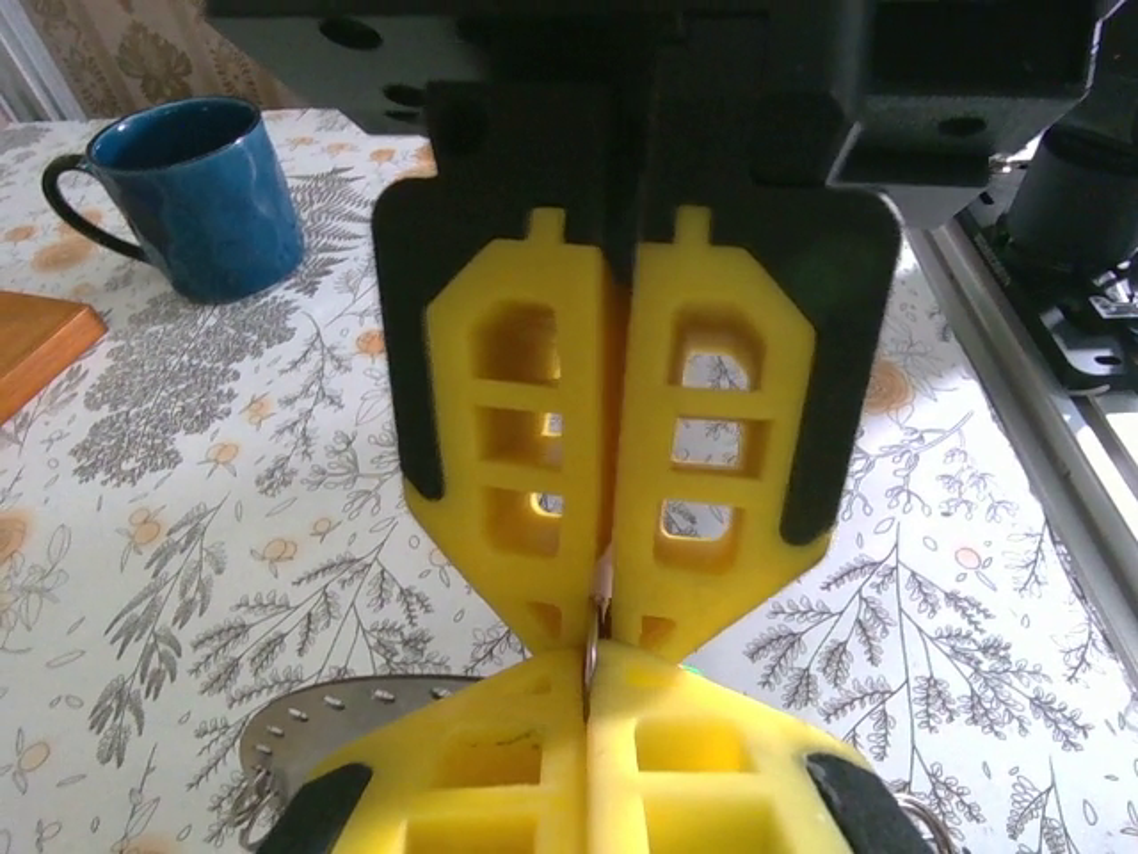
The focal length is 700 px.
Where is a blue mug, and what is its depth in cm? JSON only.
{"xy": [191, 173], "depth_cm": 33.9}
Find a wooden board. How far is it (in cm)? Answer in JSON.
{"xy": [45, 333], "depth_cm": 36.2}
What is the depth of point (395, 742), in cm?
6.8
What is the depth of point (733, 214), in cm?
6.9
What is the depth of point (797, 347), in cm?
7.2
